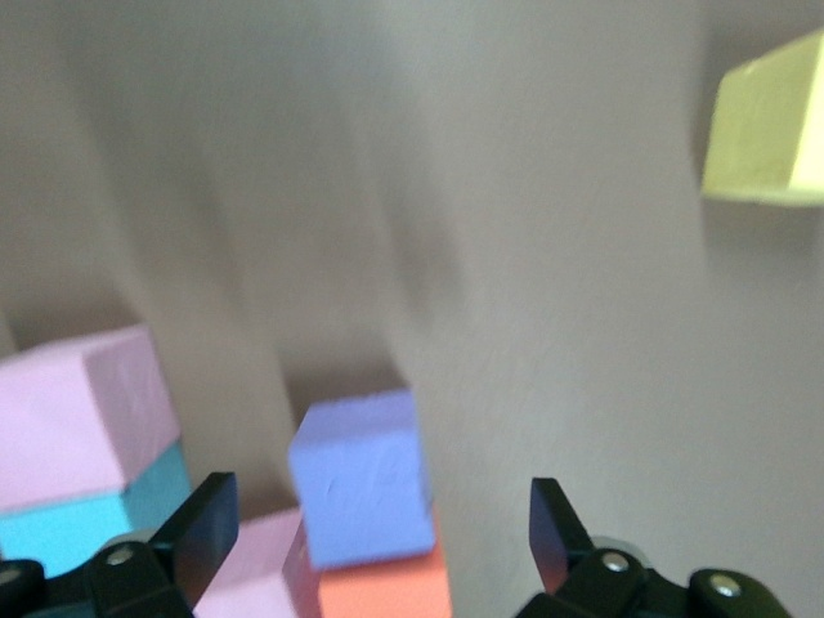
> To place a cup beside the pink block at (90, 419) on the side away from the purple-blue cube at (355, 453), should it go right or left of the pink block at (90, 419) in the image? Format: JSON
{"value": "left"}
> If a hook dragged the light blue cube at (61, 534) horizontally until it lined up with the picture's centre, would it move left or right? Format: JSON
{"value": "right"}
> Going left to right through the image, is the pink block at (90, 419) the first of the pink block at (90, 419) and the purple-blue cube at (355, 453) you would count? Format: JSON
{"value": "yes"}
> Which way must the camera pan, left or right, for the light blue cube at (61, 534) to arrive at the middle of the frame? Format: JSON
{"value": "left"}
